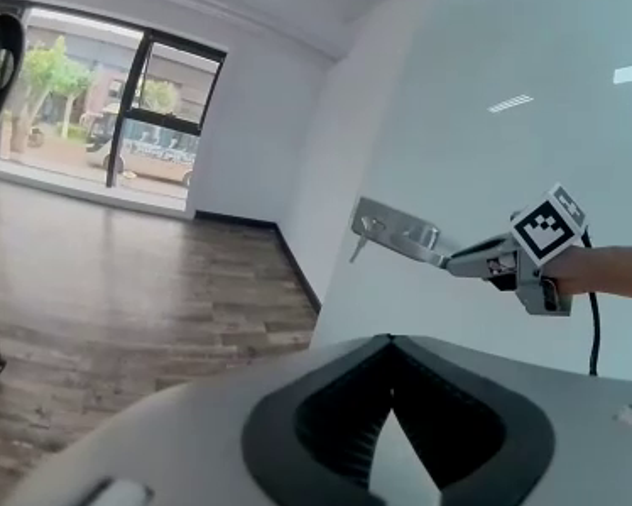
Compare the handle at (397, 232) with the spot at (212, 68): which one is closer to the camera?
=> the handle at (397, 232)
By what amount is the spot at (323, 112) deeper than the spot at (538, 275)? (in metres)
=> approx. 2.18 metres
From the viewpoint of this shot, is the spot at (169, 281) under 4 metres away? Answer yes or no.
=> yes
